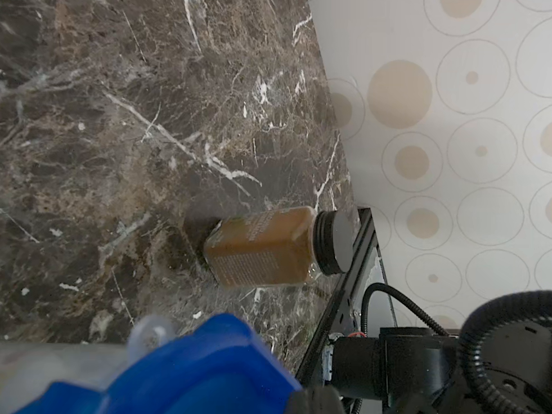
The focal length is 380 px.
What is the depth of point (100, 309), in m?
0.210
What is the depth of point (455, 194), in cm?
65.8
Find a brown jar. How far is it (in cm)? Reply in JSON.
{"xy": [294, 244], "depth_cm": 25.8}
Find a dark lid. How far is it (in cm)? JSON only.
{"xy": [335, 232], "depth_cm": 25.7}
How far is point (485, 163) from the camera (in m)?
0.621
